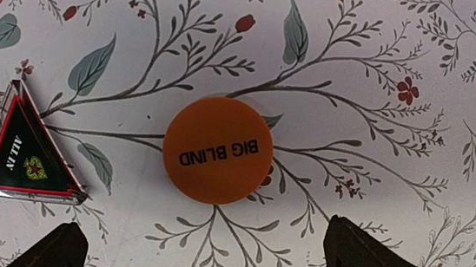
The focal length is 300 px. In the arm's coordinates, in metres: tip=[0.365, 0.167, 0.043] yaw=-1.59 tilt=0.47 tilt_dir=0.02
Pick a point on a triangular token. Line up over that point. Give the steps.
Triangular token: at (25, 166)
Where the gripper would land: (204, 208)
Offset right in the image ≈ -0.089 m
Offset up in the image ≈ 0.017 m
Image right, in the arm's axes = (cos(yaw), sin(yaw)) = (cos(-1.59), sin(-1.59)) = (-0.019, -1.000)
Image up, in the arm's axes = (-sin(yaw), cos(yaw)) = (1.000, -0.019)
Move = offset right × image right + offset up × image up = -0.089 × (-0.019, -1.000) + 0.017 × (1.000, -0.019) = (0.019, 0.089) m
Goal = tip + move = (0.365, 0.167) + (0.019, 0.089) = (0.384, 0.256) m
Length of the move = √(0.019² + 0.089²) = 0.091 m
Lined up to begin with (within 0.02 m)? 0.091 ≥ 0.02, so no
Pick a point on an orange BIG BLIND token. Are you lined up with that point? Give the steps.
Orange BIG BLIND token: at (218, 144)
Where the gripper would land: (204, 208)
Offset right in the image ≈ 0.006 m
Offset up in the image ≈ 0.030 m
Image right, in the arm's axes = (cos(yaw), sin(yaw)) = (cos(-1.59), sin(-1.59)) = (-0.019, -1.000)
Image up, in the arm's axes = (-sin(yaw), cos(yaw)) = (1.000, -0.019)
Move = offset right × image right + offset up × image up = 0.006 × (-0.019, -1.000) + 0.030 × (1.000, -0.019) = (0.030, -0.007) m
Goal = tip + move = (0.365, 0.167) + (0.030, -0.007) = (0.395, 0.160) m
Length of the move = √(0.030² + (-0.007)²) = 0.031 m
Lined up (within 0.02 m)? 0.031 ≥ 0.02, so no
